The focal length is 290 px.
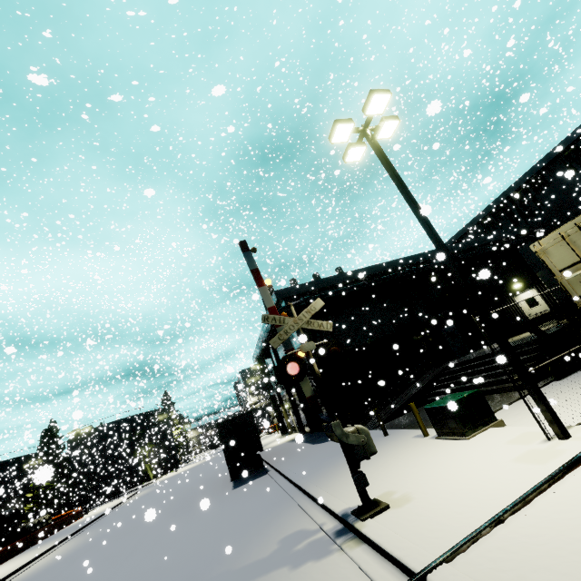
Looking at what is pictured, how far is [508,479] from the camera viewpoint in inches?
215

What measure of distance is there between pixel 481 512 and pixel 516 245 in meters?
30.8

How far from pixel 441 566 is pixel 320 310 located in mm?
19017

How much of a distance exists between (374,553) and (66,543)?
27659 millimetres

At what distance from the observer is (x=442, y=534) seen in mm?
4652

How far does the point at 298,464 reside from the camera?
48.4ft

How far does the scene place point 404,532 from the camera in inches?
201

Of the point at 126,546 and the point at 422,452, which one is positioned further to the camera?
the point at 126,546

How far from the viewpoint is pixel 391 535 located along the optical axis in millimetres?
5125

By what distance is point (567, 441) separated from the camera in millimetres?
6012

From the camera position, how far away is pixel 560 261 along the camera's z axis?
7.13 metres

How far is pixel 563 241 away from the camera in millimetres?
6977

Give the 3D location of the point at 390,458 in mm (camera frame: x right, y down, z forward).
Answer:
(3307, 5552, 9578)

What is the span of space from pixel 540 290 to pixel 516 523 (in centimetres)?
1947

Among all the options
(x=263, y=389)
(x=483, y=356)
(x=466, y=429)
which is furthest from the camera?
(x=263, y=389)

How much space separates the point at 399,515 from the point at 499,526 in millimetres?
1992

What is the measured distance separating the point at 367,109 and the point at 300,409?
2499cm

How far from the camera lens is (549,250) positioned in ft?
23.9

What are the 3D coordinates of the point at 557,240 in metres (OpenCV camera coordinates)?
(6.50, -1.22, 7.06)

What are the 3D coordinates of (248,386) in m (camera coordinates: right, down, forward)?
(-10.24, 23.24, 70.50)

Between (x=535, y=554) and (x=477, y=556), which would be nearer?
(x=535, y=554)

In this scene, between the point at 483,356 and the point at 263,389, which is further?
the point at 263,389

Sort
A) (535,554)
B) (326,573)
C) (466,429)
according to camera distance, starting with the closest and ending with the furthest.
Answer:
(535,554) < (326,573) < (466,429)
